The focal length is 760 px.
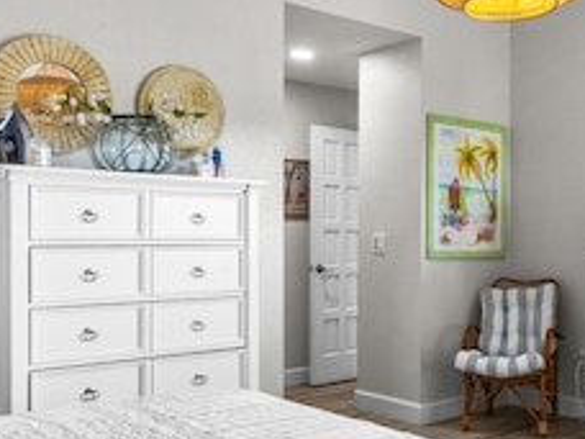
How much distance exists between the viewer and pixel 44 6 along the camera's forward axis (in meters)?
3.43

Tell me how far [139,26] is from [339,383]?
3220mm

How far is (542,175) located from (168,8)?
2.44 m

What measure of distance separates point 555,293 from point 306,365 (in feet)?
6.97

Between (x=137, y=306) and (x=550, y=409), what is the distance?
264 cm

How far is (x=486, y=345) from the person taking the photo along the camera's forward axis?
4.30 metres

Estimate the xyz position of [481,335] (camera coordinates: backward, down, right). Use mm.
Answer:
(-4403, 690, 1140)

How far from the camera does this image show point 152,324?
10.3ft

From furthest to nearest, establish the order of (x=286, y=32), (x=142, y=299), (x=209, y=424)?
(x=286, y=32), (x=142, y=299), (x=209, y=424)

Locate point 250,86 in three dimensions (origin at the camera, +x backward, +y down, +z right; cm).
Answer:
(-389, -66, -18)

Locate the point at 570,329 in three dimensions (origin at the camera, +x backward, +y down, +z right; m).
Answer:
(-4.44, 0.68, 1.72)

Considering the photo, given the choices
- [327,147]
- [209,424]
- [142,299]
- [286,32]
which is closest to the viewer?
[209,424]

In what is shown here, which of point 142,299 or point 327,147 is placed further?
point 327,147

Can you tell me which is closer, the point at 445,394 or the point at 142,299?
the point at 142,299

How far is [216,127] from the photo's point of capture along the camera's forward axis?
3.78m

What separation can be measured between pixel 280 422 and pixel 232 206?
1612 mm

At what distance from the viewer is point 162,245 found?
3158 millimetres

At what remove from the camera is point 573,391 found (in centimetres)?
443

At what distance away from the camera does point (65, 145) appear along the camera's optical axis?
343 cm

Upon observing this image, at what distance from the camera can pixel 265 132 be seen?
155 inches

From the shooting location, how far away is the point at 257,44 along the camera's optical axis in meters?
3.91

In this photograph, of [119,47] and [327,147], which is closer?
[119,47]

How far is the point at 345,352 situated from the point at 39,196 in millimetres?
3434
